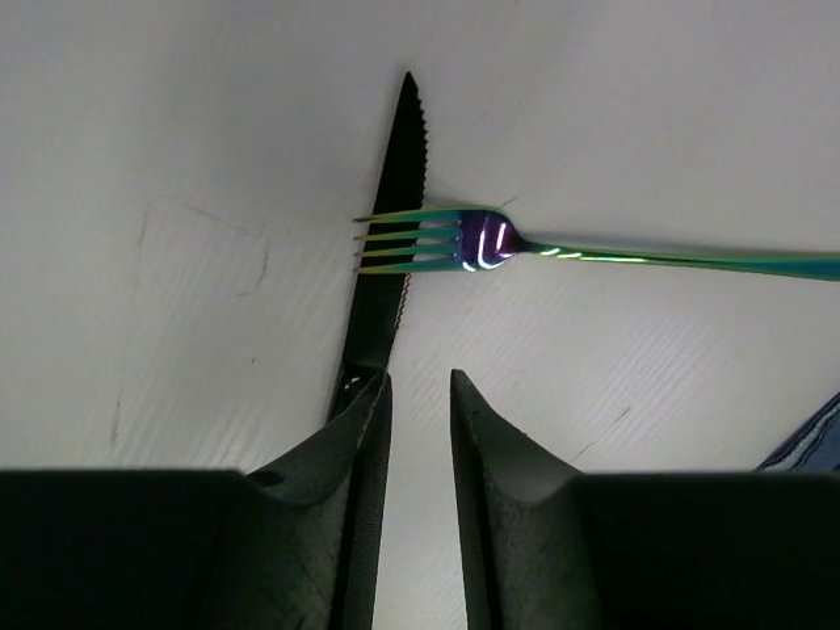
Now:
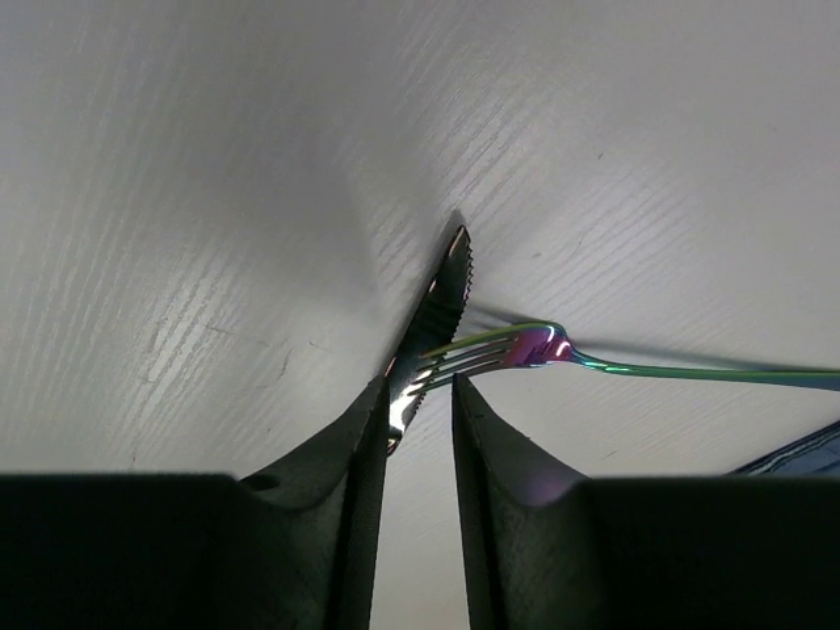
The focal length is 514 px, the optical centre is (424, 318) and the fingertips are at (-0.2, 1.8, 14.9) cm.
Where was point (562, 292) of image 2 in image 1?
[515, 161]
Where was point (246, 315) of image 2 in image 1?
[227, 194]
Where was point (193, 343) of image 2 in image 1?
[179, 231]
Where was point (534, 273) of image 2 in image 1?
[484, 138]
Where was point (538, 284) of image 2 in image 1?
[489, 151]
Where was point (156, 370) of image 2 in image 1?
[145, 268]
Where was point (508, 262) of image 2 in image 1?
[457, 125]
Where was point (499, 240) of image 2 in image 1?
[447, 98]
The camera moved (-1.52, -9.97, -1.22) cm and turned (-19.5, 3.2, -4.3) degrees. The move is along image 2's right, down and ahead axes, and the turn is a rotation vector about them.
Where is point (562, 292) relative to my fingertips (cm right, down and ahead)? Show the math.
Same point in image 1: (515, 161)
Lens distortion: small
Corrected for the turn = (515, 161) rotated by (19.5, -3.2, 4.3) degrees = (520, -51)
Parallax in y = -51 − 292 = -343 px
Pixels from centre = -51 − 318 = -369 px
Depth = (focal length × move down − pixels from centre × move ahead) ÷ parallax = (514 × (-9.97) − (-369) × (-1.22)) ÷ (-343) = (-5124.58 − 450.18) ÷ (-343) = -5574.76 ÷ (-343) = 16.3 cm
Right of the camera = (x − centre x) × depth ÷ focal length = (562 − 424) × 16.3 ÷ 514 = 4.4 cm
Down from the camera = (y − centre y) × depth ÷ focal length = (292 − 318) × 16.3 ÷ 514 = -0.8 cm
From the fingertips = (right, down, depth) − fingertips = (4.4, -0.8, 16.3) − (-0.2, 1.8, 14.9) = (4.6, -2.6, 1.4) cm
Between the fingers? no
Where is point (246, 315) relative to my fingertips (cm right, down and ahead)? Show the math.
Same point in image 1: (227, 194)
Lens distortion: small
Corrected for the turn = (227, 194) rotated by (19.5, -3.2, 4.3) degrees = (176, -43)
Parallax in y = -43 − 315 = -358 px
Pixels from centre = -43 − 318 = -361 px
Depth = (focal length × move down − pixels from centre × move ahead) ÷ parallax = (514 × (-9.97) − (-361) × (-1.22)) ÷ (-358) = (-5124.58 − 440.42) ÷ (-358) = -5565 ÷ (-358) = 15.5 cm
Right of the camera = (x − centre x) × depth ÷ focal length = (246 − 424) × 15.5 ÷ 514 = -5.4 cm
Down from the camera = (y − centre y) × depth ÷ focal length = (315 − 318) × 15.5 ÷ 514 = -0.1 cm
From the fingertips = (right, down, depth) − fingertips = (-5.4, -0.1, 15.5) − (-0.2, 1.8, 14.9) = (-5.2, -1.9, 0.6) cm
Between the fingers? no
